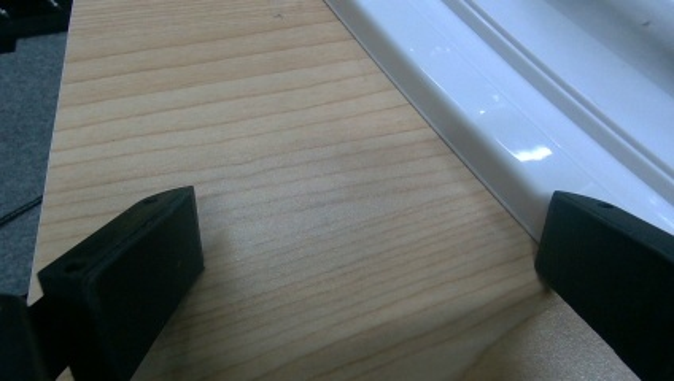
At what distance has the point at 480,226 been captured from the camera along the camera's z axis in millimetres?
104

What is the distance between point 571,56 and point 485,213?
7.6 centimetres

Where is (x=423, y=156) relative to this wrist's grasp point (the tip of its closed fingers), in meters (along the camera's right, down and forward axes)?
(0.019, -0.019, 0.000)

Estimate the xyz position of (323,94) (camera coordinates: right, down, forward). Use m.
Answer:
(-0.005, -0.035, 0.123)

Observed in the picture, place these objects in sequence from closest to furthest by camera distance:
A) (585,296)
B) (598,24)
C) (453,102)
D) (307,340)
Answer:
(585,296) → (307,340) → (453,102) → (598,24)

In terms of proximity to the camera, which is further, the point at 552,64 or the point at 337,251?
the point at 552,64

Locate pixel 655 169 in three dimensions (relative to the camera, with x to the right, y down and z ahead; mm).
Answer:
(100, -7, 108)

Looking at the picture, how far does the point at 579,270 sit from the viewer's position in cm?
7.3

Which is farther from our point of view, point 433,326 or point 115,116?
point 115,116

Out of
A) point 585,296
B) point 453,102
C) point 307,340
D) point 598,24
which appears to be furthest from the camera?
point 598,24

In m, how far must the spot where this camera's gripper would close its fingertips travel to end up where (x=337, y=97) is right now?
0.043

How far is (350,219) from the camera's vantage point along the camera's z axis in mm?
105

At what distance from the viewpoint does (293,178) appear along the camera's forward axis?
11.0cm

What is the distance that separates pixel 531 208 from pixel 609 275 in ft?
0.129

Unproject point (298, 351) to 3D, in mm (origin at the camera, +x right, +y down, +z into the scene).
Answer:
(-10, 42, 90)

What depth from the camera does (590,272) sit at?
6.9 cm

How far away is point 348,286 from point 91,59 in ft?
0.418

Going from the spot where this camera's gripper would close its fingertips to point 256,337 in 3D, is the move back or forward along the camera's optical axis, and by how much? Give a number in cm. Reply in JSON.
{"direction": "back", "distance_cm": 2.2}

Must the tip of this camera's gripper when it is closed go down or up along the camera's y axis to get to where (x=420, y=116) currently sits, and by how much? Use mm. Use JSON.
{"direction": "up", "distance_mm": 33}

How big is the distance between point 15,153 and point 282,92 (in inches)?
39.79

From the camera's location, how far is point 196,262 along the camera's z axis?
9.2 centimetres

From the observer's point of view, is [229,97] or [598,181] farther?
[229,97]

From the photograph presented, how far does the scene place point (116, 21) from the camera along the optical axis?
0.138m

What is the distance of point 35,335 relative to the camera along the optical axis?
48mm

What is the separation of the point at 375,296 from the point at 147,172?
0.268ft

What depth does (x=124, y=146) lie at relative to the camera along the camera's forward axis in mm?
114

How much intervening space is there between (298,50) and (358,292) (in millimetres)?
92
